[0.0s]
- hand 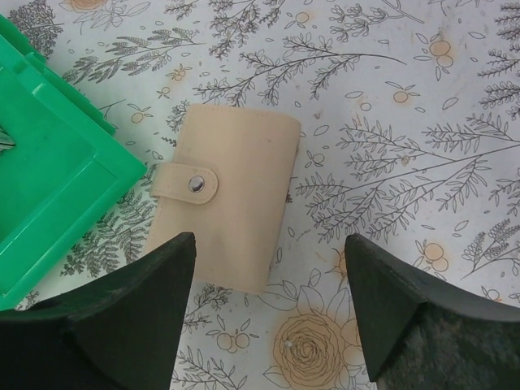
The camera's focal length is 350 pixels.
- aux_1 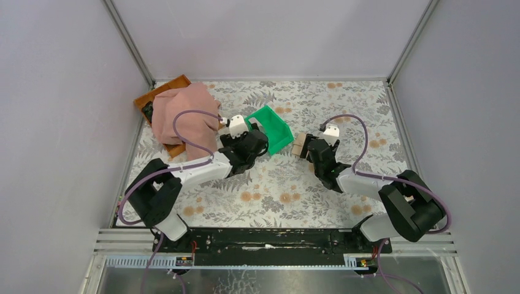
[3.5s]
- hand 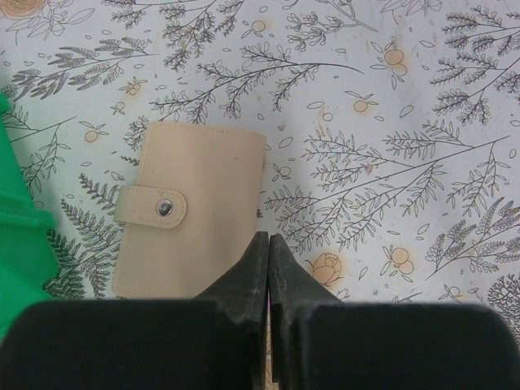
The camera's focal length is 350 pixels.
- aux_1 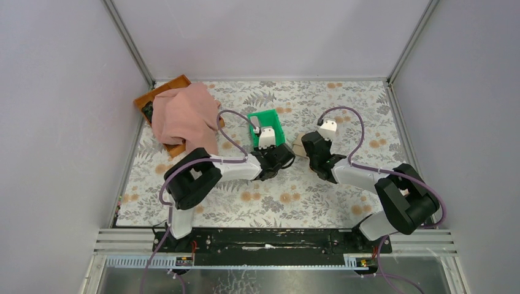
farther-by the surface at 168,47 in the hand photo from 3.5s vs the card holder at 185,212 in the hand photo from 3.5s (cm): 5
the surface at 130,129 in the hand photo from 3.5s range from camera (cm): 23
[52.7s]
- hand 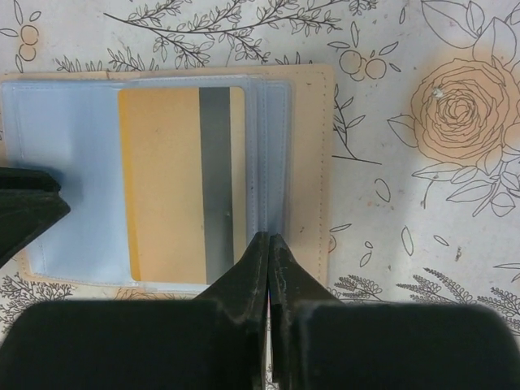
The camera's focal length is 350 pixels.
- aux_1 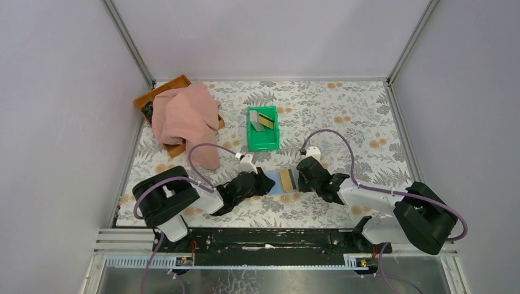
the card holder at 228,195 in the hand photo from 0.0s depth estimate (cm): 20
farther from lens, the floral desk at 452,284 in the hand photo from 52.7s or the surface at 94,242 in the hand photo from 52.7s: surface at 94,242 in the hand photo from 52.7s
